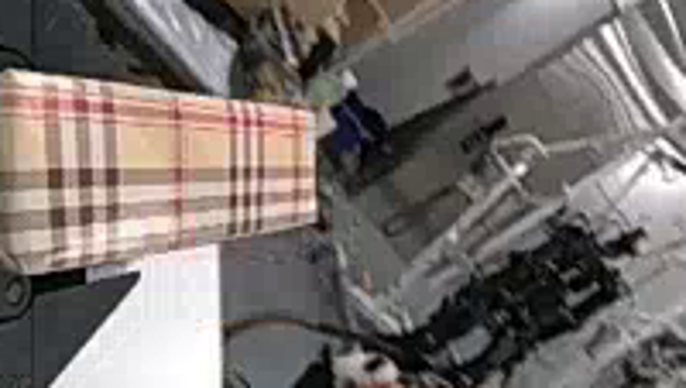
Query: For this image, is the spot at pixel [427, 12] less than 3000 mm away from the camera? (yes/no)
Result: No
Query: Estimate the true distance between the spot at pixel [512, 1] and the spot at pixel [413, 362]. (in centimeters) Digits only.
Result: 482.5
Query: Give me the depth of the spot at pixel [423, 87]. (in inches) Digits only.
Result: 229.2
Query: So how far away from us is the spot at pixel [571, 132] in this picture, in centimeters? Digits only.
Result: 478.9
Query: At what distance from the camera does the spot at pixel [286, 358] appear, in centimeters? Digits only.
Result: 279.7
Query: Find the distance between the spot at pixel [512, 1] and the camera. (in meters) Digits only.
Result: 5.694
